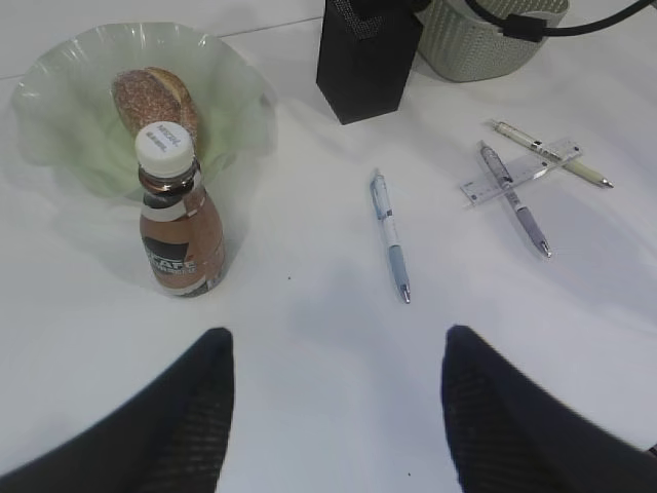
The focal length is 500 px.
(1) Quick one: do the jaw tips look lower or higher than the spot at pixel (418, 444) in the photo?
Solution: higher
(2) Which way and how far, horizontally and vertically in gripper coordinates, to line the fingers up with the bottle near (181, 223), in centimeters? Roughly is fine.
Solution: left by 10, then down by 4
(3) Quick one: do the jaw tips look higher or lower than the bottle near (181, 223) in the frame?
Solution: lower
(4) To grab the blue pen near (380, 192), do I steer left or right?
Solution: right
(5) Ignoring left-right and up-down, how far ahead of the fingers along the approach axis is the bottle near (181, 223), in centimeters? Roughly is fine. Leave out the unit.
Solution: 21
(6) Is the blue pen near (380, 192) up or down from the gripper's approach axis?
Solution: down
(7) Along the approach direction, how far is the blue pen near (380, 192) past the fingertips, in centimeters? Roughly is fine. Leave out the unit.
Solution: 37
